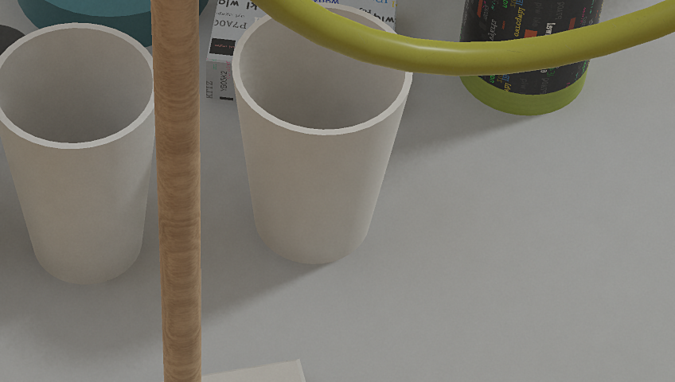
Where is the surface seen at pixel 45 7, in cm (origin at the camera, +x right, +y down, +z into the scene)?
(-14.0, -8.8, 89.7)

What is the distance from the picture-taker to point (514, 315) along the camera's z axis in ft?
2.689

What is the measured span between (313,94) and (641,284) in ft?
0.558

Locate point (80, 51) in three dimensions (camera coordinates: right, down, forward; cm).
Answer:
(-10.8, -5.9, 78.2)

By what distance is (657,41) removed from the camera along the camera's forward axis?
931 mm

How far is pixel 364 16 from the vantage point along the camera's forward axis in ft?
2.591

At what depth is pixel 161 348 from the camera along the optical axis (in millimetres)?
799

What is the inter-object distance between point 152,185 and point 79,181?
0.107 metres

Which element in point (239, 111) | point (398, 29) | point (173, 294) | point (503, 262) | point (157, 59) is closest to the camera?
point (157, 59)

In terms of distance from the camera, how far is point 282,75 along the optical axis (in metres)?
0.812

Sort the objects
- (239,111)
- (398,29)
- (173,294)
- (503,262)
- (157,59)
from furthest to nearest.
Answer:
1. (398,29)
2. (503,262)
3. (239,111)
4. (173,294)
5. (157,59)

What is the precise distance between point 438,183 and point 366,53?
0.288m

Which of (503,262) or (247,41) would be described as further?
(503,262)

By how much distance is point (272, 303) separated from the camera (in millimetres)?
817

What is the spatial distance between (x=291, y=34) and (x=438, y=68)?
21.2cm

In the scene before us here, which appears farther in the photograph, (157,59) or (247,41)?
(247,41)

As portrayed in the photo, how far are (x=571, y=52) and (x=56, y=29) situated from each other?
0.255 m

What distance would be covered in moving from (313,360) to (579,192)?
15.8 centimetres

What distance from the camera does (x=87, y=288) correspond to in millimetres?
817

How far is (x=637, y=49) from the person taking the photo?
3.040ft

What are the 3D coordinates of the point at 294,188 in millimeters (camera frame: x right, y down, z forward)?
(-18, -1, 782)

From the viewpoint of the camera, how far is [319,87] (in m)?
0.823
